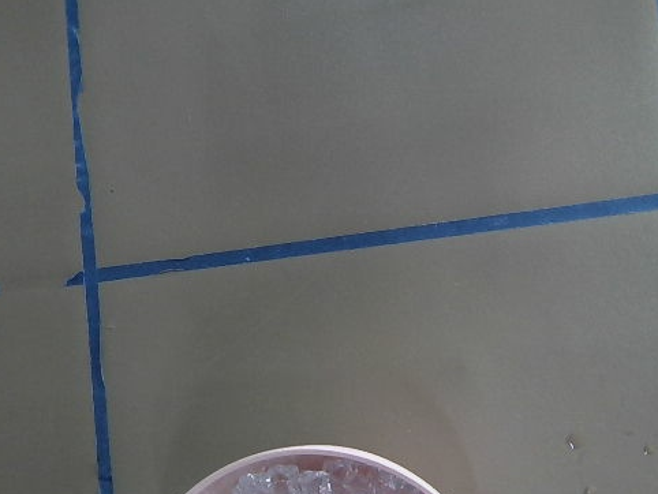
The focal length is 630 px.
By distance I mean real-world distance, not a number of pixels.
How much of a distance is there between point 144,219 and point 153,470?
17.2 centimetres

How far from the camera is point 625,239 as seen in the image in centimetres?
39.5

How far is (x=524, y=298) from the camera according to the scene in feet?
1.319

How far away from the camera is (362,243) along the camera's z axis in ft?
1.379

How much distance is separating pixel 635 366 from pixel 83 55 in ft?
1.415

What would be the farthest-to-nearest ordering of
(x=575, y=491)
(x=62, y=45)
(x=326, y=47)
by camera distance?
(x=62, y=45)
(x=326, y=47)
(x=575, y=491)

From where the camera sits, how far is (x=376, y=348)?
414mm

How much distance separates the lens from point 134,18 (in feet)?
1.496

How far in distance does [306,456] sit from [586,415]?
0.578 ft

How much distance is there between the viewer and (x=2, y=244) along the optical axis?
45.9cm

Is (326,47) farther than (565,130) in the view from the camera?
Yes

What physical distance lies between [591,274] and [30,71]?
1.370ft

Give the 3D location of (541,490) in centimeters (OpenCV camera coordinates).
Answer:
(13.2, 15.2, 39.2)

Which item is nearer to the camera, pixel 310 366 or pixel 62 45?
pixel 310 366

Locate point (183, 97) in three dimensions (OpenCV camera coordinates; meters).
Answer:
(-0.102, -0.105, 0.446)

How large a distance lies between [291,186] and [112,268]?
0.139 metres

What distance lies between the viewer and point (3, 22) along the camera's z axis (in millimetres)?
472

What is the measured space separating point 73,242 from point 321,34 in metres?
0.228

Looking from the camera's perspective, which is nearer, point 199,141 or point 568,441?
point 568,441

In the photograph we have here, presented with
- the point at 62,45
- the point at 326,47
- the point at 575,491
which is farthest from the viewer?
the point at 62,45

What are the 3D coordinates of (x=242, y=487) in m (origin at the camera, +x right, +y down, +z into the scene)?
(-0.050, 0.140, 0.368)

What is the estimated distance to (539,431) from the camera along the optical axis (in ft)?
1.296

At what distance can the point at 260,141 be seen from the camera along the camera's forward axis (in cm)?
43.5
